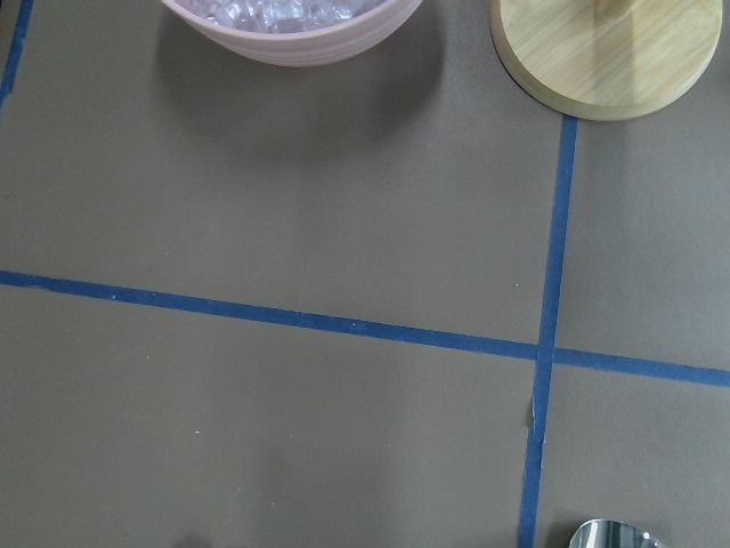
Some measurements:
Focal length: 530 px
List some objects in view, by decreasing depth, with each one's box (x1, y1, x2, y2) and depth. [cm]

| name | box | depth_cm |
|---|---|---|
| round wooden stand | [492, 0, 723, 120] | 34.5 |
| pink bowl | [162, 0, 422, 66] | 30.6 |

